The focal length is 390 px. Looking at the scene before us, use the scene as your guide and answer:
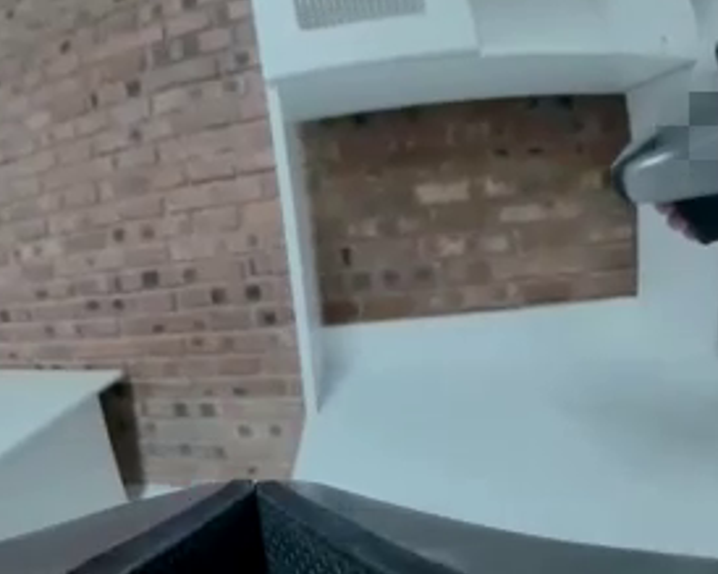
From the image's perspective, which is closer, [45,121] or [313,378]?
[313,378]

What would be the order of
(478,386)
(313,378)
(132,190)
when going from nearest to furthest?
(313,378), (478,386), (132,190)

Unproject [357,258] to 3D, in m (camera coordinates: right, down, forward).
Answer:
(-0.002, -0.063, 0.882)

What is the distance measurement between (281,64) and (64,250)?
30.16 inches

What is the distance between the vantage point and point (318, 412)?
25.11 inches

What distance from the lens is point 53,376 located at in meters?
0.844

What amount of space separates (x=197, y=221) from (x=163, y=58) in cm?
40.2

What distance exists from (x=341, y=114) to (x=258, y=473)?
0.905 metres

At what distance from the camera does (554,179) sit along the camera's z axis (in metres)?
0.872

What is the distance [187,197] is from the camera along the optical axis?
836mm

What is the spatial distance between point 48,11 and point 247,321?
1.003m

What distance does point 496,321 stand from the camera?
83.2cm

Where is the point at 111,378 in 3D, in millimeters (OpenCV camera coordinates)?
(-608, 238, 847)

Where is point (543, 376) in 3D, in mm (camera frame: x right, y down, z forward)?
(352, 163, 750)

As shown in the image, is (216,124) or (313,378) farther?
(216,124)

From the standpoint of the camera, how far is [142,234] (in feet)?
2.767

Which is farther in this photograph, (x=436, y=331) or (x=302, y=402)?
(x=302, y=402)

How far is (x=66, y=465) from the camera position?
25.44 inches

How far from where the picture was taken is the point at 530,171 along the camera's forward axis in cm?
86.6

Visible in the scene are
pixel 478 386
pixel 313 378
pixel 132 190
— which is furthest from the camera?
pixel 132 190

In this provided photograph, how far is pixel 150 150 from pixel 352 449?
77.4cm

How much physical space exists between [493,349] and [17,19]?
1473 mm

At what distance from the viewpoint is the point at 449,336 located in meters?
0.827
